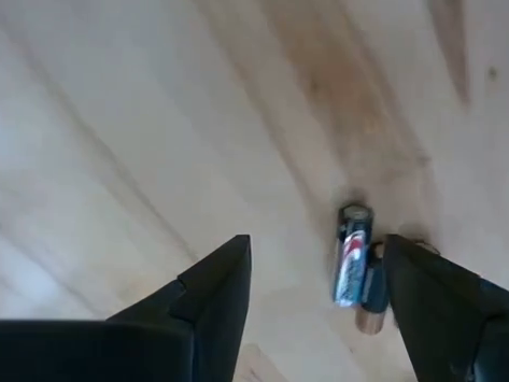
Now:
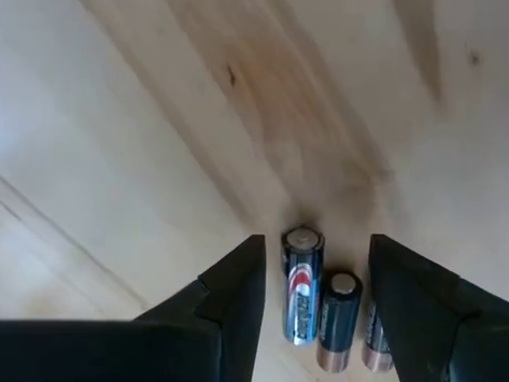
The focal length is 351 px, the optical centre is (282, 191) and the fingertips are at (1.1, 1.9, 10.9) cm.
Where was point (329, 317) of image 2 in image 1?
[373, 282]
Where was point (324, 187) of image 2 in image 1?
[375, 170]
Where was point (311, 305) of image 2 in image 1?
[360, 268]
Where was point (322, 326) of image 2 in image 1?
[365, 290]
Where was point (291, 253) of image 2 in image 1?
[349, 222]
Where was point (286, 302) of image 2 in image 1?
[337, 266]
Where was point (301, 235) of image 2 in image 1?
[355, 209]
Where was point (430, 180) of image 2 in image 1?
[458, 166]
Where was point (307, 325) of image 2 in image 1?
[354, 288]
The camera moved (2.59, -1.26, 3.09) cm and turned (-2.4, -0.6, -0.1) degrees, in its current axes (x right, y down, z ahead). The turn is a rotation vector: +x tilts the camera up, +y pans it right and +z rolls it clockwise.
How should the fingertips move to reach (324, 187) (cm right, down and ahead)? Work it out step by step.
In image 1: (375, 170)
Lens distortion: small
Corrected for the turn = (375, 170) rotated by (2.4, 0.6, 0.1) degrees = (379, 155)
Parallax in x = 379 - 324 = 55 px
Pixels from centre = 379 - 282 = 97 px
Depth = (focal length * move right - pixels from centre * move ahead) / parallax = (351 * 2.59 - 97 * 3.09) / 55 = (909.09 - 299.73) / 55 = 609.36 / 55 = 11.1 cm
Right of the camera = (x - centre x) * depth / focal length = (324 - 282) * 11.1 / 351 = 1.3 cm
Down from the camera = (y - centre y) * depth / focal length = (187 - 191) * 11.1 / 351 = -0.1 cm
Offset = (right, down, depth) - fingertips = (1.3, -0.1, 11.1) - (1.1, 1.9, 10.9) = (0.2, -2.0, 0.2) cm
Would the fingertips close on that exact spot? maybe
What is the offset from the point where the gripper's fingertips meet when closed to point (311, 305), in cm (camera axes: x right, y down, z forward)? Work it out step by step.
In image 1: (360, 268)
Lens distortion: small
Corrected for the turn = (360, 268) rotated by (2.4, 0.6, 0.1) degrees = (363, 253)
Parallax in x = 363 - 311 = 52 px
Pixels from centre = 363 - 282 = 81 px
Depth = (focal length * move right - pixels from centre * move ahead) / parallax = (351 * 2.59 - 81 * 3.09) / 52 = (909.09 - 250.29) / 52 = 658.8 / 52 = 12.7 cm
Right of the camera = (x - centre x) * depth / focal length = (311 - 282) * 12.7 / 351 = 1.0 cm
Down from the camera = (y - centre y) * depth / focal length = (305 - 191) * 12.7 / 351 = 4.1 cm
Offset = (right, down, depth) - fingertips = (1.0, 4.1, 12.7) - (1.1, 1.9, 10.9) = (-0.1, 2.2, 1.8) cm
Would the fingertips close on that exact spot? no
